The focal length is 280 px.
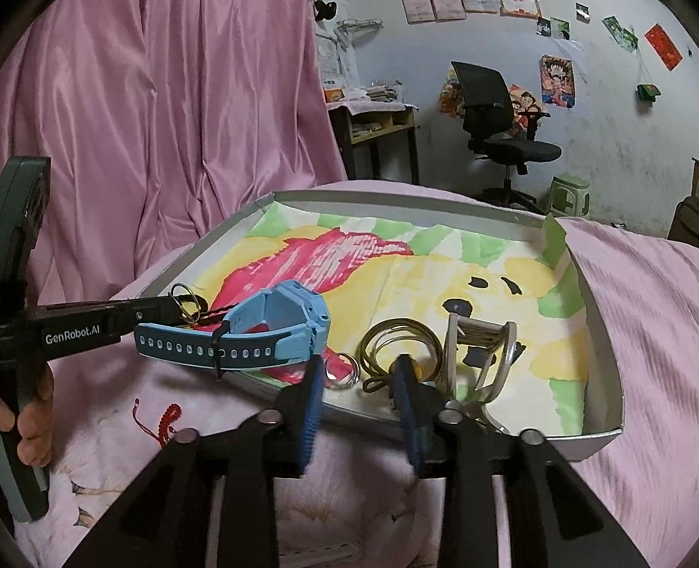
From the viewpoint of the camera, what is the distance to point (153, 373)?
0.16 metres

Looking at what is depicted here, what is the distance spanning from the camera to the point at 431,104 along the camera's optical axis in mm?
1580

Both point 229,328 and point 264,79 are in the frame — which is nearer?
point 229,328

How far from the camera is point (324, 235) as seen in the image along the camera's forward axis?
0.30 m

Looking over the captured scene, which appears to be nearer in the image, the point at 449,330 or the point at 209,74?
the point at 449,330

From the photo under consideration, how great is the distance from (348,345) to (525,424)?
12.1cm

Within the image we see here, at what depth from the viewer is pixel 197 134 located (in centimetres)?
67.7

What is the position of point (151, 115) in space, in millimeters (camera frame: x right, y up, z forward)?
(-427, 366, 411)

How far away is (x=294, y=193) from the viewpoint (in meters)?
0.35

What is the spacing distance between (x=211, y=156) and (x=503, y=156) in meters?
1.37

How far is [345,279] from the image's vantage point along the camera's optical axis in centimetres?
23.5

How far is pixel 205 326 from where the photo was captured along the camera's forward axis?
199 mm

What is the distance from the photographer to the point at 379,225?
31.1 cm

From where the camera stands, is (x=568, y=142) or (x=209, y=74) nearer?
(x=209, y=74)

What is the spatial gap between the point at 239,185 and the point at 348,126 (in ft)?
1.33

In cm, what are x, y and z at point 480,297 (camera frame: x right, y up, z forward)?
(10.3, -1.0, 20.5)

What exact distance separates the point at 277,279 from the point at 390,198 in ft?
0.53

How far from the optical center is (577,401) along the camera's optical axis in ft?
0.39

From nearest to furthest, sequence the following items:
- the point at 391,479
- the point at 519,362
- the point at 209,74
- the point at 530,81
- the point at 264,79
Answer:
the point at 391,479
the point at 519,362
the point at 209,74
the point at 264,79
the point at 530,81

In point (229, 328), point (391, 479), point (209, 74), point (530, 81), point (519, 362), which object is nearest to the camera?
point (391, 479)

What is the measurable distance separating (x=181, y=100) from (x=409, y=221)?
30.22 inches

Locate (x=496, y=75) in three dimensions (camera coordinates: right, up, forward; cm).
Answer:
(91.3, 132.9, 123.3)

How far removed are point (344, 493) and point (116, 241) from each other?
1.658 ft
